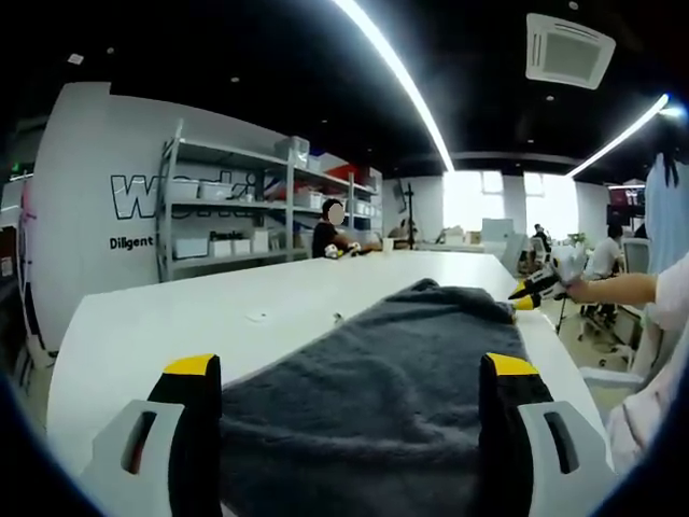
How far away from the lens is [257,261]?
3.008 metres

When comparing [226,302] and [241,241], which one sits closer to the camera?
[226,302]

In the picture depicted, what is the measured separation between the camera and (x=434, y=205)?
5845 millimetres

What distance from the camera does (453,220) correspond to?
5564 mm

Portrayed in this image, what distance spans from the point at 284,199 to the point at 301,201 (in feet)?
0.918

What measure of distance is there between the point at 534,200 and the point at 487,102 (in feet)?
11.201

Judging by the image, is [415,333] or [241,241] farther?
[241,241]

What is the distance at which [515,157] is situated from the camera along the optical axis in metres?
3.953

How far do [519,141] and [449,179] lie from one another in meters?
2.390

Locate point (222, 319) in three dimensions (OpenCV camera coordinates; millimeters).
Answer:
(-267, 129, 419)

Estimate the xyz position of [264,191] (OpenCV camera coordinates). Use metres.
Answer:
(-1.196, -0.953, 3.001)

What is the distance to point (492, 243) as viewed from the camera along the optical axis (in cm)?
482.4

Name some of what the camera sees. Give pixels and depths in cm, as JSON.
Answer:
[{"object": "white table", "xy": [194, 312], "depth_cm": 43.3}, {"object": "dark grey towel", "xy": [377, 377], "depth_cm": 23.0}]

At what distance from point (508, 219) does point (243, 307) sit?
6018 millimetres

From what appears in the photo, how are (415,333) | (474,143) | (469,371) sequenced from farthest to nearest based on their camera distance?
1. (474,143)
2. (415,333)
3. (469,371)

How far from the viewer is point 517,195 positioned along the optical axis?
4.567m

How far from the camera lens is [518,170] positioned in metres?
4.430

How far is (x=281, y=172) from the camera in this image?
2.976 m
